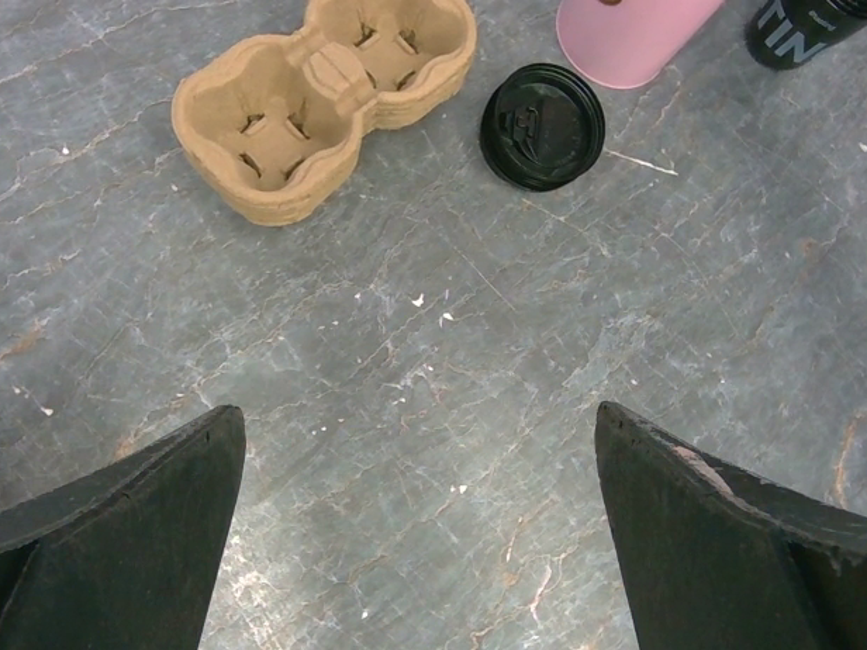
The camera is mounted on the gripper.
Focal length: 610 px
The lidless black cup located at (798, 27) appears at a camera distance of 50.4 centimeters.
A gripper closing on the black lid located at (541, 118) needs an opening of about 10.0 centimeters.
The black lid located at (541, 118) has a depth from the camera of 47.0 centimeters.
